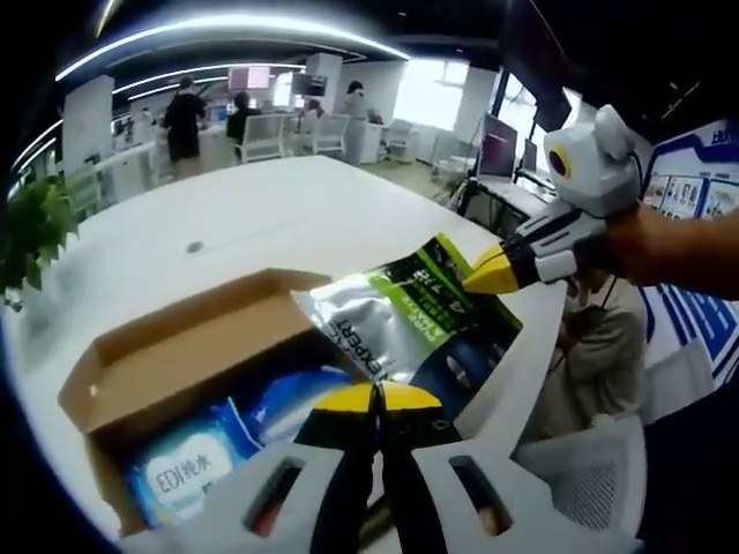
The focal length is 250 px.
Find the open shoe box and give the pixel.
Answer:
(172, 346)

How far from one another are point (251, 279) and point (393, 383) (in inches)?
10.44

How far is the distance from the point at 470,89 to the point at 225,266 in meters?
5.13

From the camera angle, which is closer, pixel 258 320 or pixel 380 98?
pixel 258 320

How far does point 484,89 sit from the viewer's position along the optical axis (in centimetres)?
327.6

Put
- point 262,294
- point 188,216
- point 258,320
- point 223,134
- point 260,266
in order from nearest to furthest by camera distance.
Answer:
1. point 258,320
2. point 262,294
3. point 260,266
4. point 188,216
5. point 223,134

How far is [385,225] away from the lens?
0.57 metres

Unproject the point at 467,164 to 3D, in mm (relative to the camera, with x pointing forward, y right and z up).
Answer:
(2019, 833, 1041)

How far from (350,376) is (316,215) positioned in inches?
17.27

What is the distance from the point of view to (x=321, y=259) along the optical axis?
1.405ft

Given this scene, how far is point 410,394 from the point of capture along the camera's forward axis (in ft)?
0.31

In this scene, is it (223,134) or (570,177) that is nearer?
(570,177)

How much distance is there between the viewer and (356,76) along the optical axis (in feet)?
15.03

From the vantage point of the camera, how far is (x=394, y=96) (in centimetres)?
432.4

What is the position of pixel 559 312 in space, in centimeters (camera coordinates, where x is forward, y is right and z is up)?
(42.8, 40.2, -8.2)

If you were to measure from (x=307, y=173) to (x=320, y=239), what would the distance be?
0.47 meters

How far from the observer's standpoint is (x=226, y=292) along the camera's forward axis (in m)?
0.28

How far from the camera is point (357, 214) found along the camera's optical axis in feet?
1.97
